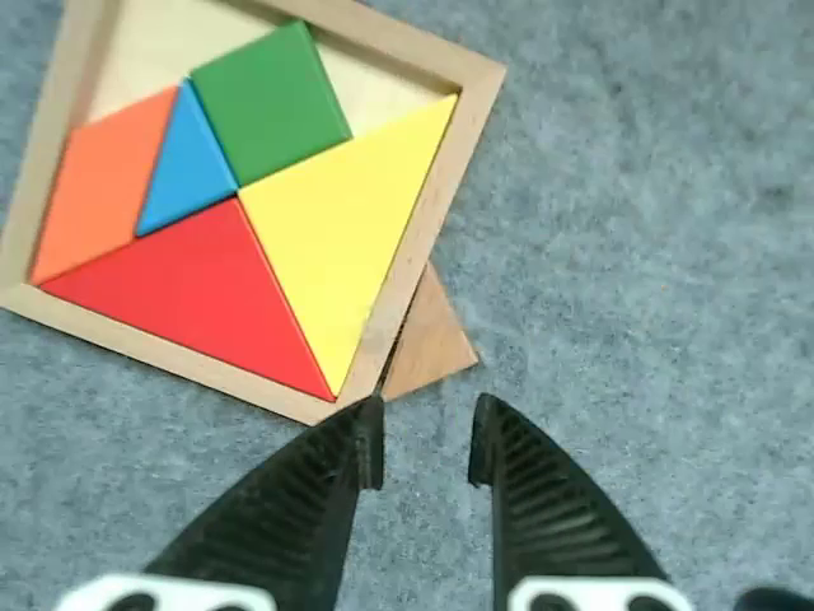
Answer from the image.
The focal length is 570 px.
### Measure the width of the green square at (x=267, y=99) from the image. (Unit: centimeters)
3.6 cm or so.

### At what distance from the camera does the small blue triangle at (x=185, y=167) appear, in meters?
Roughly 0.166 m.

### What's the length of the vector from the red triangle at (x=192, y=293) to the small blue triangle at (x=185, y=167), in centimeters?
roughly 3.7 cm

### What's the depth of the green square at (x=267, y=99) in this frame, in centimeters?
The camera is 16.2 cm from the green square at (x=267, y=99).

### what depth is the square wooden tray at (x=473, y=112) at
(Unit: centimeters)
The depth is 16.2 cm.

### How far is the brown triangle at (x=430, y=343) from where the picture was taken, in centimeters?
I'd say 17.3 cm.

